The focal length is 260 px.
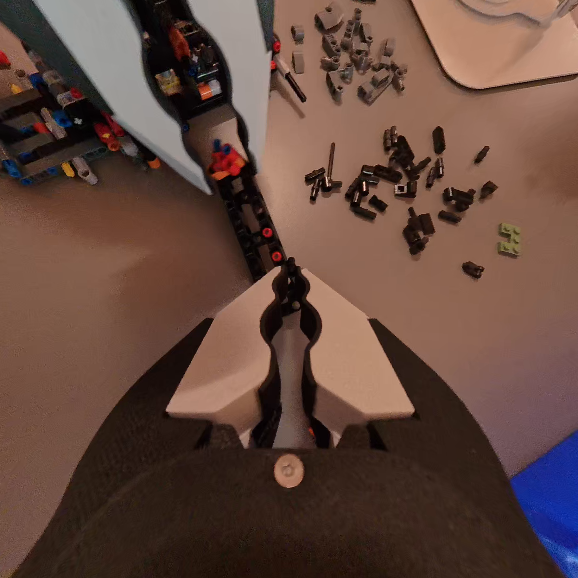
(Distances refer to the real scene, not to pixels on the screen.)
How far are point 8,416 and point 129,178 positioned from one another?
15.7 centimetres

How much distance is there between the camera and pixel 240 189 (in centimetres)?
18.0

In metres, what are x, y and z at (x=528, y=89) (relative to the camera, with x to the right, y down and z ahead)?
(0.224, -0.186, 0.239)

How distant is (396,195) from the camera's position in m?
0.199

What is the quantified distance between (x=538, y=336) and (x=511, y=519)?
20.0cm

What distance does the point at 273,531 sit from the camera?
0.135 ft

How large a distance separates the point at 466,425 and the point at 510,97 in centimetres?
31.4

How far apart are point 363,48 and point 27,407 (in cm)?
34.7

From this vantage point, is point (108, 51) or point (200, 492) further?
point (108, 51)

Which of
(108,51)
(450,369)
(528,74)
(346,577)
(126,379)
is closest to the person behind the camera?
(346,577)

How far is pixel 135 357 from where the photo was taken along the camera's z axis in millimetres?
154

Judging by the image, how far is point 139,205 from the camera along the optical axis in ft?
0.576

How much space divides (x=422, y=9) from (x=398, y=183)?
18.5cm

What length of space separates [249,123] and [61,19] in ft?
0.238

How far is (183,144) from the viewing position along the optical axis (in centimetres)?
13.4

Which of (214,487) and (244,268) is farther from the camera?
(244,268)

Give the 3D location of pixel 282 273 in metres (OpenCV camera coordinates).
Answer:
(-0.003, -0.008, 0.124)

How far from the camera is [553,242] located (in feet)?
0.671

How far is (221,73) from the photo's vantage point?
0.123 metres

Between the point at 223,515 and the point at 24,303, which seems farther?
the point at 24,303

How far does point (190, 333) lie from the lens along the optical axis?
0.087 metres

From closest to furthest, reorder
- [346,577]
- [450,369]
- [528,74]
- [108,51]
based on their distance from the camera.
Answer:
[346,577], [108,51], [450,369], [528,74]

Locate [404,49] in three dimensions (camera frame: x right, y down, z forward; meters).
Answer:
(0.104, -0.216, 0.233)
